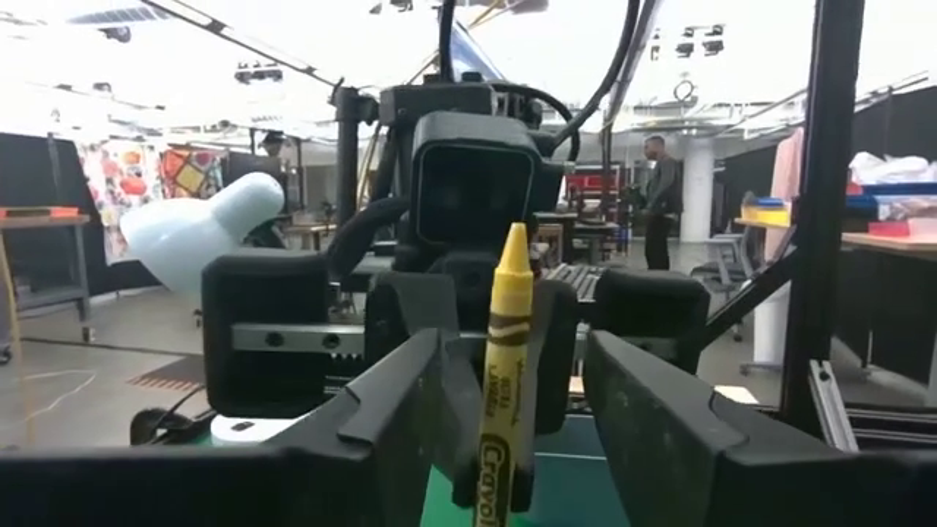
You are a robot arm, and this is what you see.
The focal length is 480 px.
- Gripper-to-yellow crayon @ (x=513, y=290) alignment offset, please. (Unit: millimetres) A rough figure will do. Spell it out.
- Two millimetres left, seventeen millimetres up.
